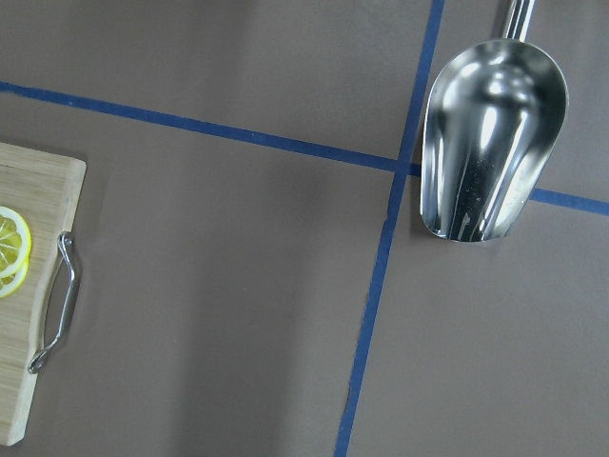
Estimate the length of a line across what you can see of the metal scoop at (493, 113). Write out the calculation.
Physical size ≈ 15.0 cm
Opposite edges: (442, 237), (523, 42)
Size in pixels = sqrt((523 - 442)^2 + (237 - 42)^2) = 211 px
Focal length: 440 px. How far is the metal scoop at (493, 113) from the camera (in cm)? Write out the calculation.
Distance from the camera = focal length * physical size / size in pixels = 440 * 15.0 / 211 = 31.3 cm
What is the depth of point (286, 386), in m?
0.36
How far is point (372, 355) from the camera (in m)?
0.35
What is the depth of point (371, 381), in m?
0.35
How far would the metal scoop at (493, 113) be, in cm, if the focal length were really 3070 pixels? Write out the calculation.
Distance from the camera = focal length * physical size / size in pixels = 3070 * 15.0 / 211 = 218.2 cm
